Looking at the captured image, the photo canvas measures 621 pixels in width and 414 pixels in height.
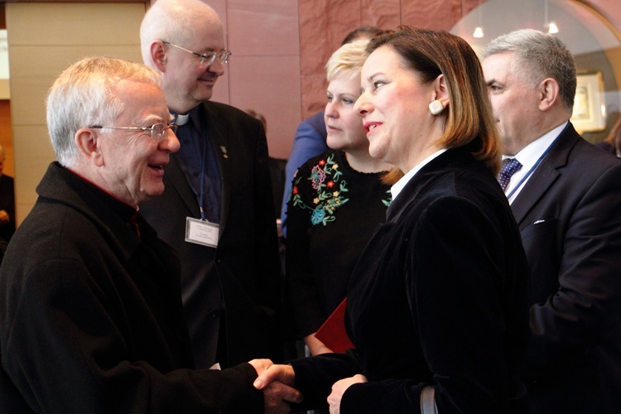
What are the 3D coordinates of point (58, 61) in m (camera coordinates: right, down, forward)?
(-2.05, -1.18, 6.05)

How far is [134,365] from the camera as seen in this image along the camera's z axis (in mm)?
1780

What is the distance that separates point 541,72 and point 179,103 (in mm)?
1374

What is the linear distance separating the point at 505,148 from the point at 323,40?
3.34 m

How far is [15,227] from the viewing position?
607cm

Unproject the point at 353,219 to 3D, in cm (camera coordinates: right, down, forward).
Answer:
(17, 5, 289)

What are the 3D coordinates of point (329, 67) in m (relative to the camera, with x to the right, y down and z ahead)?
(0.08, -0.57, 3.01)

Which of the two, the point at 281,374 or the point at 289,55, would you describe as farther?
the point at 289,55

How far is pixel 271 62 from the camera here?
5.77 metres

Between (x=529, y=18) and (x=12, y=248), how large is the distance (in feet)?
16.4

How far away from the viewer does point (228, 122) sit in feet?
10.2

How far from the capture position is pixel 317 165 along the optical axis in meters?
3.05

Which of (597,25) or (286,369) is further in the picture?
(597,25)

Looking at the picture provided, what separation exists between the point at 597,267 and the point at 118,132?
145cm

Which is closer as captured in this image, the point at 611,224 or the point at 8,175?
the point at 611,224

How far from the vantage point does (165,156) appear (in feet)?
7.09

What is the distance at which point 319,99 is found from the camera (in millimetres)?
5785

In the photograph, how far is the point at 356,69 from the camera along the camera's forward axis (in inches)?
115

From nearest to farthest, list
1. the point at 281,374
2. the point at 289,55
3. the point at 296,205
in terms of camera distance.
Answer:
the point at 281,374 < the point at 296,205 < the point at 289,55

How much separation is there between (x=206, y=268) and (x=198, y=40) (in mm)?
914

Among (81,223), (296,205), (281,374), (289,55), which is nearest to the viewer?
(81,223)

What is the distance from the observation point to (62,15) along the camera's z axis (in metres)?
5.99

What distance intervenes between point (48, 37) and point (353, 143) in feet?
13.2
